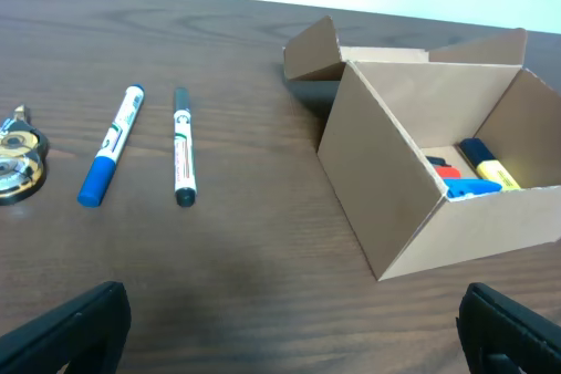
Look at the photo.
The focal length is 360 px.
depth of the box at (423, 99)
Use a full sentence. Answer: From the viewpoint of this photo, the box is 33 cm away.
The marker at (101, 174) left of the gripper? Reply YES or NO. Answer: YES
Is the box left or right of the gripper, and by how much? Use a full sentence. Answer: The lateral move that lines the hand up with the box is 12 cm to the right.
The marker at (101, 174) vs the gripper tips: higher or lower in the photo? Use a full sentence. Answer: In the photo, the marker at (101, 174) appears higher than the gripper tips.
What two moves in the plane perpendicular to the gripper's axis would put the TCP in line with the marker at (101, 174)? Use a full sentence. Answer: The sideways and vertical offset from the gripper's axis to the marker at (101, 174) is 14 cm to the left and 4 cm down.
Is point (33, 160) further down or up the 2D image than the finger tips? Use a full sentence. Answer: In the 2D image, point (33, 160) appears further up.
